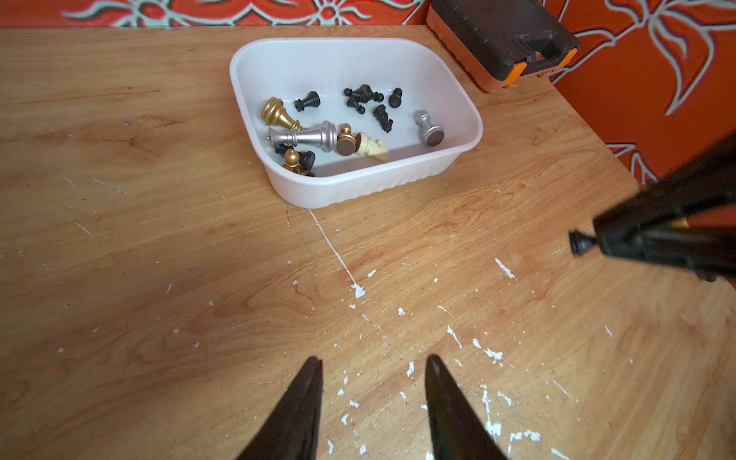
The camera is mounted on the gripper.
Relative to the gripper, the black pawn near 310,101 is on the left.
Increasing the gripper's distance from the white storage box near 282,68 requires a lateral move to the right.
best vertical move in the frame to get closer to the black pawn near 310,101: up
